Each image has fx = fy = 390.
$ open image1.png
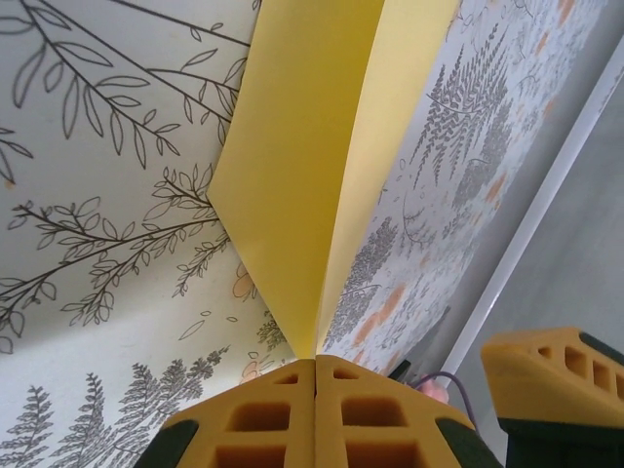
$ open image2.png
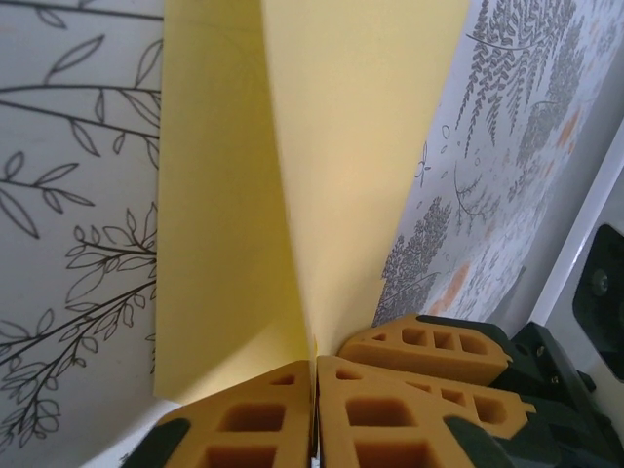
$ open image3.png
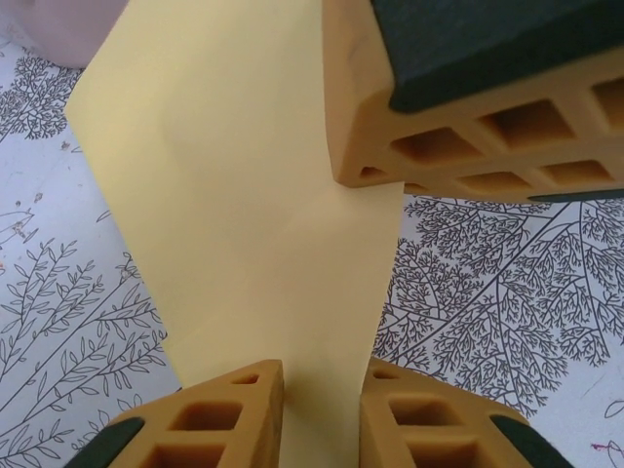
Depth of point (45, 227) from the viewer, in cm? Approximately 15.7 centimetres
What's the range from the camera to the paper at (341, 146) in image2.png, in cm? Approximately 10.2 centimetres
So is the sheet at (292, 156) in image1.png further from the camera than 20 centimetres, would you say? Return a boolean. False
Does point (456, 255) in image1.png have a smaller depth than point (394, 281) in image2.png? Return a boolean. False
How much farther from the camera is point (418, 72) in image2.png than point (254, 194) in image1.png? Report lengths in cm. 2.4 centimetres
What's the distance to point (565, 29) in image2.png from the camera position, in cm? Approximately 23.6 centimetres
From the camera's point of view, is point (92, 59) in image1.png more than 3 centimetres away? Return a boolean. True
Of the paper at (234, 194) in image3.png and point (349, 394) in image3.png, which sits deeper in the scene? The paper at (234, 194) in image3.png
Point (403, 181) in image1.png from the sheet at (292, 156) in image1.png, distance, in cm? Approximately 13.1 centimetres
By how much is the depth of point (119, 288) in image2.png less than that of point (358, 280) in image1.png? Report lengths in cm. 15.5 centimetres
